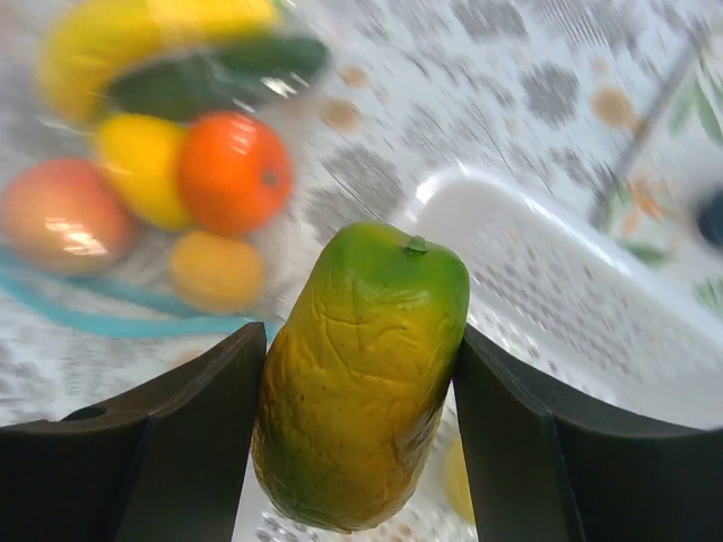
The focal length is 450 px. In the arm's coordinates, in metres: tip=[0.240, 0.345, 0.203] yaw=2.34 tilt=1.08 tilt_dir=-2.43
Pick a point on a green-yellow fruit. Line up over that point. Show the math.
Green-yellow fruit: pixel (362, 373)
Going straight down, the gripper lands at: (357, 333)
Gap right in the picture ≈ -0.002 m
Gap up in the picture ≈ -0.013 m
Picture right, in the arm's axes = (cos(yaw), sin(yaw)) = (cos(2.34), sin(2.34)) = (-0.696, 0.718)
Picture up, in the arm's axes = (-sin(yaw), cos(yaw)) = (-0.718, -0.696)
Move = gap right * picture right + gap up * picture up = -0.002 * (-0.696, 0.718) + (-0.013) * (-0.718, -0.696) = (0.011, 0.008) m
New position = tip + move = (0.240, 0.345) + (0.011, 0.008) = (0.251, 0.353) m
Length of the move = sqrt(0.011^2 + 0.008^2) = 0.014 m
Lined up to begin with (within 0.02 m)? 0.014 < 0.02, so yes
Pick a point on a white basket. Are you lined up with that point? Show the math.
White basket: pixel (531, 271)
Going straight down, the gripper lands at: (357, 333)
Gap right in the picture ≈ 0.127 m
Gap up in the picture ≈ 0.052 m
Picture right, in the arm's axes = (cos(yaw), sin(yaw)) = (cos(2.34), sin(2.34)) = (-0.696, 0.718)
Picture up, in the arm's axes = (-sin(yaw), cos(yaw)) = (-0.718, -0.696)
Move = gap right * picture right + gap up * picture up = 0.127 * (-0.696, 0.718) + 0.052 * (-0.718, -0.696) = (-0.126, 0.055) m
New position = tip + move = (0.240, 0.345) + (-0.126, 0.055) = (0.114, 0.400) m
Length of the move = sqrt((-0.126)^2 + 0.055^2) = 0.137 m
Lined up (within 0.02 m)? 0.137 >= 0.02, so no
